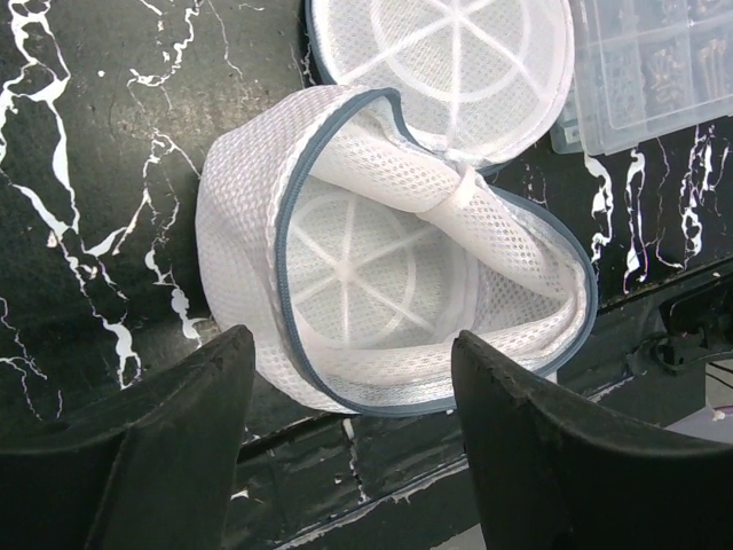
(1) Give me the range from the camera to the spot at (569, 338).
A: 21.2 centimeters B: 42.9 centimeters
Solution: A
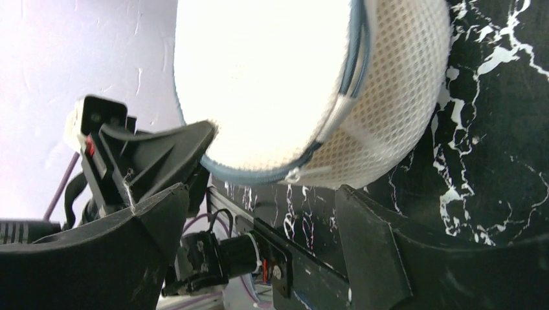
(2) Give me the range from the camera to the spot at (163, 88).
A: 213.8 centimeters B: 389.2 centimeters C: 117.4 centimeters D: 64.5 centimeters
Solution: D
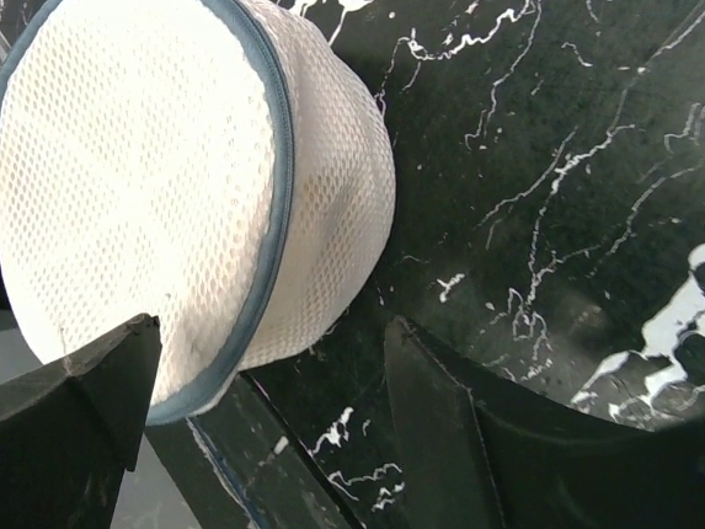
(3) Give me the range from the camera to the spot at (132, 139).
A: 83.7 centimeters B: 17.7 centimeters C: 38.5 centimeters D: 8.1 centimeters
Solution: B
